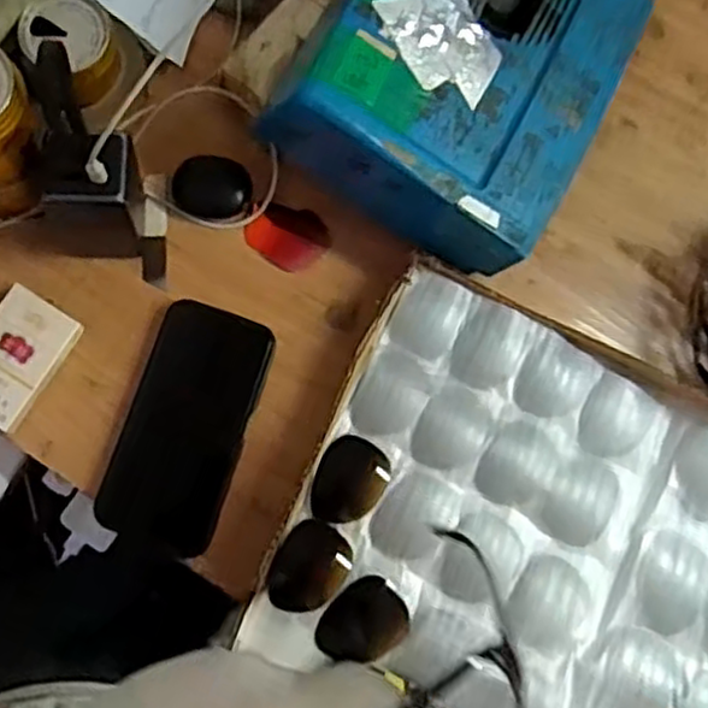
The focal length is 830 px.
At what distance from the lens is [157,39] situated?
60.6 centimetres

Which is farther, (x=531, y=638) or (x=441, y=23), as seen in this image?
(x=531, y=638)

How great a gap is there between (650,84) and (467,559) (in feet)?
1.32

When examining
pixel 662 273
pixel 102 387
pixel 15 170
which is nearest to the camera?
pixel 15 170

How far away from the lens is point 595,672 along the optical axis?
595mm

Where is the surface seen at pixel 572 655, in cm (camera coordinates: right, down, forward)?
(13.7, 19.2, 59.2)

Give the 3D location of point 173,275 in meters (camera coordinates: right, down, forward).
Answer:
(-0.134, -0.059, 0.598)

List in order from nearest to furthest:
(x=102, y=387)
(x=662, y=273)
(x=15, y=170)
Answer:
(x=15, y=170), (x=102, y=387), (x=662, y=273)

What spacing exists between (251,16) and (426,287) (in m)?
0.26

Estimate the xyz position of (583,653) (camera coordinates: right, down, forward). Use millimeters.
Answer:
(145, 191, 597)

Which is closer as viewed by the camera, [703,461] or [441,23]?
[441,23]

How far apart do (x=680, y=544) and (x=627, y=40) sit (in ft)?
1.14

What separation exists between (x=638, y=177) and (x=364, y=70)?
0.28 m

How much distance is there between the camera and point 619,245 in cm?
66.8

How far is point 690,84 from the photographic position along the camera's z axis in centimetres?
69.1

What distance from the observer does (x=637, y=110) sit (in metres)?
0.69

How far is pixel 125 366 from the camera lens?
58.6cm

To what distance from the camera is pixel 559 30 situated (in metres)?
0.56

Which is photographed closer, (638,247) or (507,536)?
(507,536)

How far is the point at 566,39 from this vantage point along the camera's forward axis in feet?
1.85

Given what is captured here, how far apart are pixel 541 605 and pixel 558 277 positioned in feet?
0.77

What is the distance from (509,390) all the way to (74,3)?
401mm

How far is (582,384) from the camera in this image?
2.035 feet
